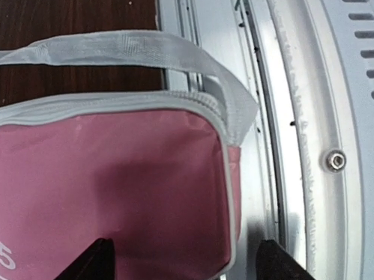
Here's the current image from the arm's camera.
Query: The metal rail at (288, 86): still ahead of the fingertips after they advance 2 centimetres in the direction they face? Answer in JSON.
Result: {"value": true}
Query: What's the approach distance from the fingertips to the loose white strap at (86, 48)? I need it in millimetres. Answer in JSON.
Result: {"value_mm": 76}
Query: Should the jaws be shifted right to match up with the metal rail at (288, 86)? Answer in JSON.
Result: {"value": true}
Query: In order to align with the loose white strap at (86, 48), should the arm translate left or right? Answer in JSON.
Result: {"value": "left"}
